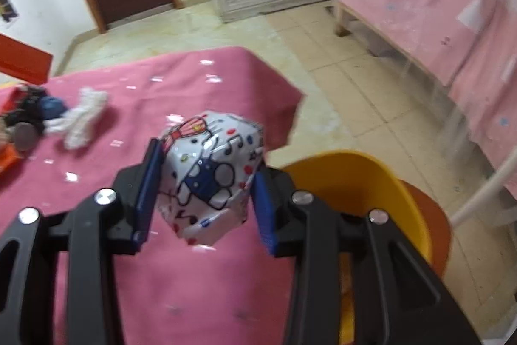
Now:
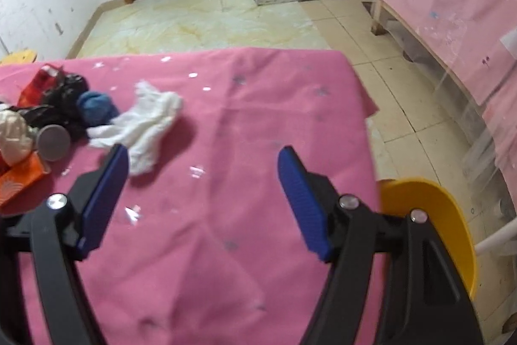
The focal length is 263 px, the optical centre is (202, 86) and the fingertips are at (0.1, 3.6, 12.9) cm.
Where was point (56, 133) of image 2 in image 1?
[26, 129]
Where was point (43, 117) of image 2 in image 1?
[17, 118]
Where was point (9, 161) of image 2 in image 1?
out of view
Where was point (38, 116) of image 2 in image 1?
[13, 117]
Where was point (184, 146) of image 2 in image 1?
[111, 126]
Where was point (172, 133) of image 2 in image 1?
[104, 119]
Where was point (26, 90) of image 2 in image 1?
[5, 104]
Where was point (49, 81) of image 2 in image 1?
[21, 95]
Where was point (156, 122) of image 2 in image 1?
[90, 112]
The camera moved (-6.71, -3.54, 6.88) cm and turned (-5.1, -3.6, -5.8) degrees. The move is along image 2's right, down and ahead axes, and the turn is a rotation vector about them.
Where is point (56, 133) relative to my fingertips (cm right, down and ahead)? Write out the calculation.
Match in image 1: (26, 129)
Lens distortion: noticeable, but triangulation still works here
Corrected for the turn = (26, 129) rotated by (5.1, 3.6, 5.8) degrees = (48, 88)
Disparity in y = 88 − 133 = -45 px
Pixels from centre = 88 − 86 = 2 px
Depth = (focal length × move down − pixels from centre × move ahead) ÷ disparity = (263 × (-3.54) − 2 × 6.88) ÷ (-45) = (-931.02 − 13.76) ÷ (-45) = -944.78 ÷ (-45) = 21.0 cm
Right of the camera ≈ -13.4 cm
Down from the camera ≈ 4.3 cm
From the fingertips = (right, down, depth) − fingertips = (-13.4, 4.3, 21.0) − (0.1, 3.6, 12.9) = (-13.5, 0.7, 8.1) cm
Between the fingers? no
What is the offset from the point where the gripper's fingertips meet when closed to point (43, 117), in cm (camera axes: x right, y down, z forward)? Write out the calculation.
Match in image 1: (17, 118)
Lens distortion: noticeable, but triangulation still works here
Corrected for the turn = (17, 118) rotated by (5.1, 3.6, 5.8) degrees = (40, 76)
Disparity in y = 76 − 117 = -41 px
Pixels from centre = 76 − 86 = -10 px
Depth = (focal length × move down − pixels from centre × move ahead) ÷ disparity = (263 × (-3.54) − (-10) × 6.88) ÷ (-41) = (-931.02 − (-68.8)) ÷ (-41) = -862.22 ÷ (-41) = 21.0 cm
Right of the camera ≈ -14.8 cm
Down from the camera ≈ 2.9 cm
From the fingertips = (right, down, depth) − fingertips = (-14.8, 2.9, 21.0) − (0.1, 3.6, 12.9) = (-14.9, -0.7, 8.1) cm
Between the fingers? no
